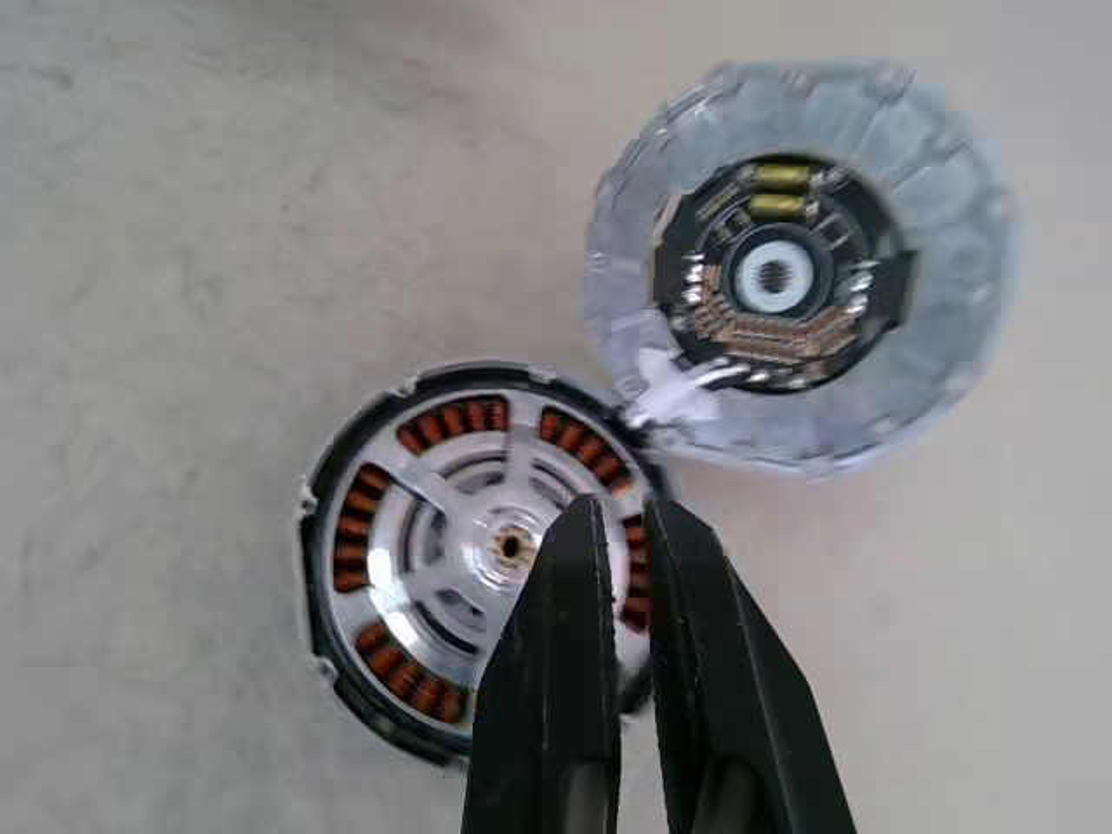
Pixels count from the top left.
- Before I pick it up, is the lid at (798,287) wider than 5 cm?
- Yep
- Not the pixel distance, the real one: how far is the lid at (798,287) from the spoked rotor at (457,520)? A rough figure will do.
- 8 cm
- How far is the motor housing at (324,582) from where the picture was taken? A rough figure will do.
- 12 cm
